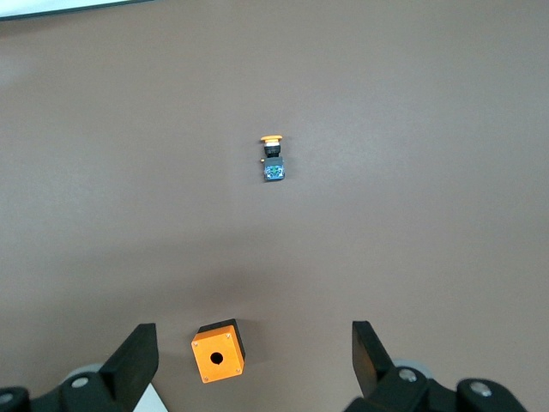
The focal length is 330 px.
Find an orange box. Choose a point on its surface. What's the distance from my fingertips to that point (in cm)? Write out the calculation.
Where the fingertips would meet: at (254, 328), depth ~ 16.4 cm
Orange box: at (218, 349), depth ~ 56.4 cm
Forward = object depth - fingertip depth = 56.4 - 16.4 = 40.0 cm
Right of the fingertips ~ -8.9 cm
Down from the fingertips ~ 18.3 cm
Total distance = sqrt(forward**2 + right**2 + down**2) = sqrt(40.0**2 + (-8.9)**2 + 18.3**2) = 44.9 cm
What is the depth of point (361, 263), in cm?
61.4
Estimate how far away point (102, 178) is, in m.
0.612
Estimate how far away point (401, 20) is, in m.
0.583
